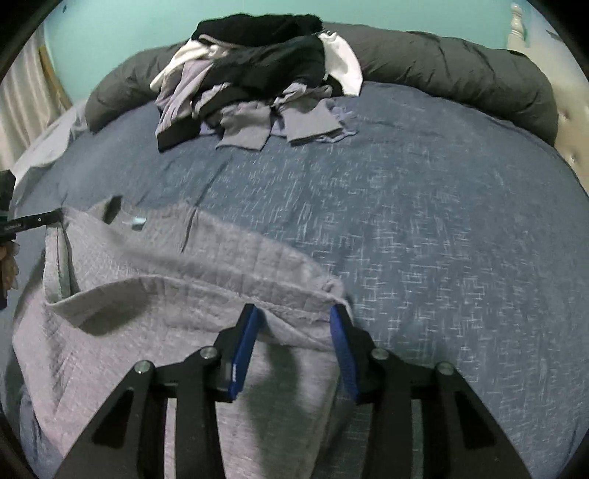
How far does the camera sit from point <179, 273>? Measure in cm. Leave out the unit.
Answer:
16.4
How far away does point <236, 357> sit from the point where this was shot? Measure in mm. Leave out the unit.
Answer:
76
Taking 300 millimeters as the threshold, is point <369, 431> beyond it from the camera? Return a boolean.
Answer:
False
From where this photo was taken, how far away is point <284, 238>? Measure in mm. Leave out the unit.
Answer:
195
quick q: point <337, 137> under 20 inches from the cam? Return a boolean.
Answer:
True
